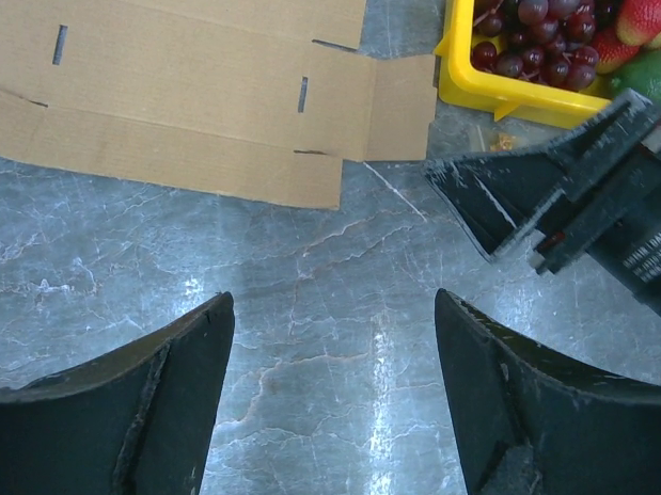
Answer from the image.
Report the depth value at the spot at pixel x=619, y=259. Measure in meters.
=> Close to 0.205 meters.
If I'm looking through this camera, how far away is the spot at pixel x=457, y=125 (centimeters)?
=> Its depth is about 34.9 centimeters.
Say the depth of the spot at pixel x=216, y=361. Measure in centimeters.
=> The spot at pixel x=216, y=361 sits about 12.7 centimeters away.
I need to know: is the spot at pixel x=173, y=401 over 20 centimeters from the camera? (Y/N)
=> N.
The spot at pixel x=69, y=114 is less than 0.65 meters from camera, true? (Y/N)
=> Y.
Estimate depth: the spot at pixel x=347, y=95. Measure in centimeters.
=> Looks like 33.3 centimeters.
